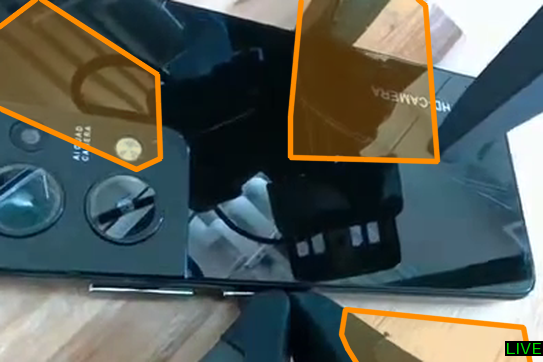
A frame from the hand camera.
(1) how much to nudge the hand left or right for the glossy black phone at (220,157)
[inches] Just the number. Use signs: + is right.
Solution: -0.7
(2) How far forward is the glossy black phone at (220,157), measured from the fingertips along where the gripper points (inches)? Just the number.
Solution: 0.5
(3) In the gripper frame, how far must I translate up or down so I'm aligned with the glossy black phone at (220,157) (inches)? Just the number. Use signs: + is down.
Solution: -1.4
